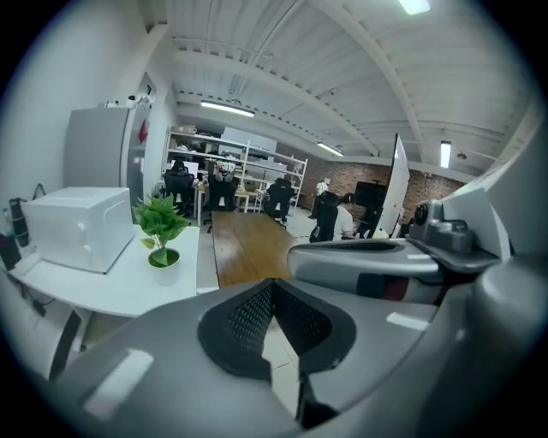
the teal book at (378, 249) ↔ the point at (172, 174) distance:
no teal book visible
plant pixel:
(162, 223)
